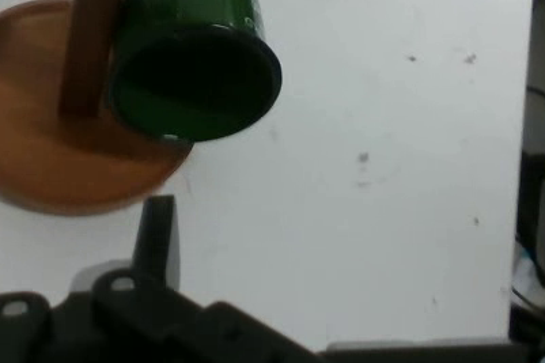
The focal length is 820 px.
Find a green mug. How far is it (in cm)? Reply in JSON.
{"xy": [195, 75], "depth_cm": 45.9}
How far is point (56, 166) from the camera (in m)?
0.462
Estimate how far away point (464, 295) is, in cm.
50.8
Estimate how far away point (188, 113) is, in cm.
45.1
